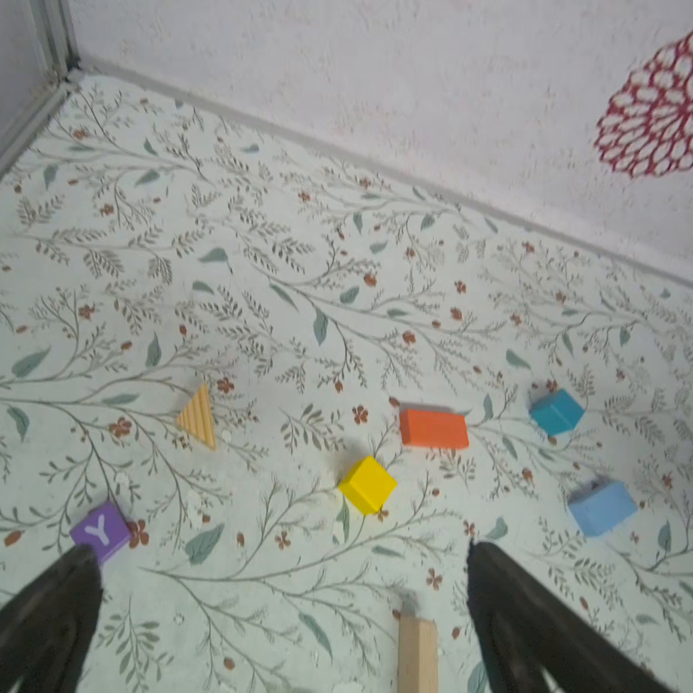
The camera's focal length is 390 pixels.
Q1. I'm trying to figure out which is closer to the gripper's fingertips, the orange brick at (429, 429) or the yellow cube at (368, 484). Which is it?
A1. The yellow cube

Q2. Consider the teal cube at (556, 412). Is the yellow cube at (368, 484) to its right or its left in the image?
A2. Left

